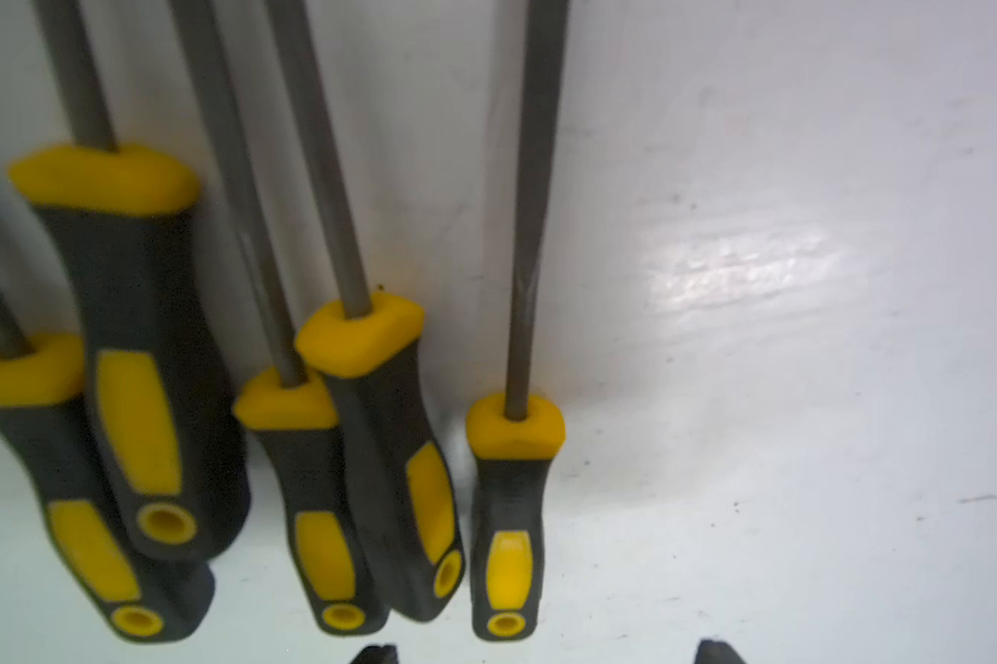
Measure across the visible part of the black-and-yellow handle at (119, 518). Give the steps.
Real size ~ 5.4 cm
Edges: (7, 359), (196, 627)
Size in pixels = sqrt((196 - 7)**2 + (627 - 359)**2) = 328 px
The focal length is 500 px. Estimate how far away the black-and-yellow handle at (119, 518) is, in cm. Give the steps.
Distance from the camera = focal length * real size / size in pixels = 500 * 5.4 / 328 = 8.2 cm
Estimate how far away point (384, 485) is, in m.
0.078
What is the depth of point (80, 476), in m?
0.078
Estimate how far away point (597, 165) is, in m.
0.070
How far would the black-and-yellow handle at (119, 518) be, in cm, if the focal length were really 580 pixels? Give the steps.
Distance from the camera = focal length * real size / size in pixels = 580 * 5.4 / 328 = 9.5 cm
